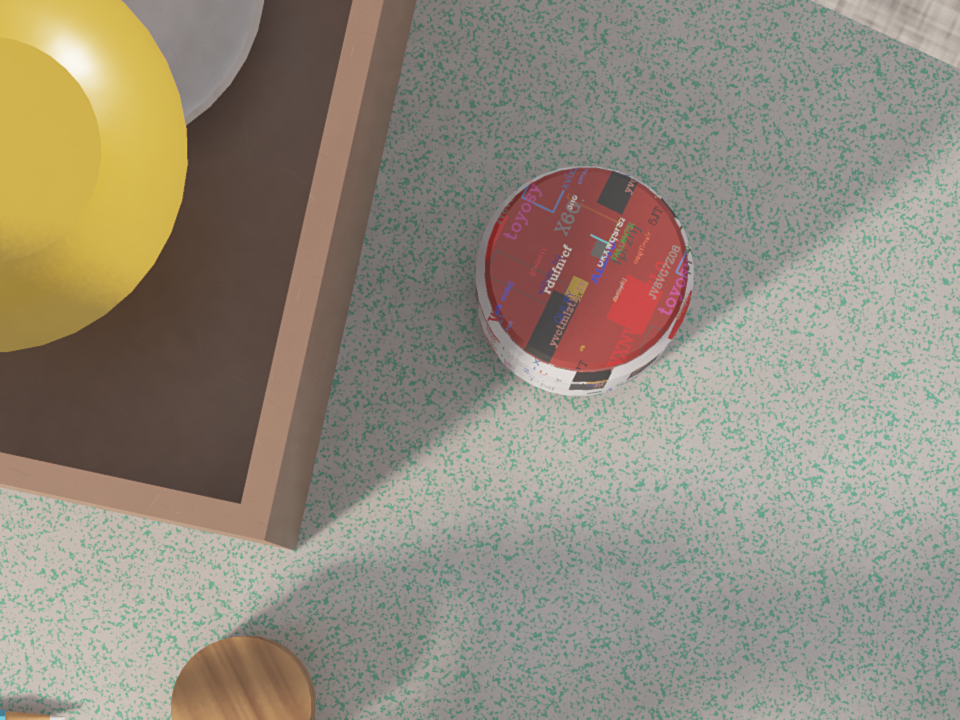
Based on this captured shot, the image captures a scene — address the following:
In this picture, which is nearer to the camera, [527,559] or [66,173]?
[66,173]

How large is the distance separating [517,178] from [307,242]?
0.19 m

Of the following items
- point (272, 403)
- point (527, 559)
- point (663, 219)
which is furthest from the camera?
point (527, 559)

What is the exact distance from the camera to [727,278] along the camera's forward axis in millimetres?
1165

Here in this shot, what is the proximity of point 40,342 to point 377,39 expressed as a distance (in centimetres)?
16.6

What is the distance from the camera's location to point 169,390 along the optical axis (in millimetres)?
1158

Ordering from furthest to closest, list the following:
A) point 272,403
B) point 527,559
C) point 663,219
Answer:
point 527,559 → point 663,219 → point 272,403

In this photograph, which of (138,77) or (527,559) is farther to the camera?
(527,559)

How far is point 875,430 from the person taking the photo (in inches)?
45.65

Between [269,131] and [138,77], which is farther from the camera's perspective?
[269,131]

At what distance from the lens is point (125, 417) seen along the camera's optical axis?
3.795ft

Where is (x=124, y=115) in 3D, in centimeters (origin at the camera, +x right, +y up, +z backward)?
(-12.9, 8.9, -103.7)

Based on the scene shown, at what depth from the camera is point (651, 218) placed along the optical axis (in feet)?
3.52

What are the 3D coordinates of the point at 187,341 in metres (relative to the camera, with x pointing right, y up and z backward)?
(-0.119, 0.007, -1.159)

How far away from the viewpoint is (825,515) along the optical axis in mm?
1156

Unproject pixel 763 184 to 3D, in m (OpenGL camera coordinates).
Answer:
(0.116, 0.072, -1.168)

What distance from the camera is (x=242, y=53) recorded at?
3.715 ft

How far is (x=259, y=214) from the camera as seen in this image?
116.4 centimetres

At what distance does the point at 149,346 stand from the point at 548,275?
0.18 m

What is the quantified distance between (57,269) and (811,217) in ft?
1.04

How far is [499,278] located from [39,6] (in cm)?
19.6

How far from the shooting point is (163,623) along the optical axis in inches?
45.37

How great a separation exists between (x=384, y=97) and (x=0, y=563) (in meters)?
0.25
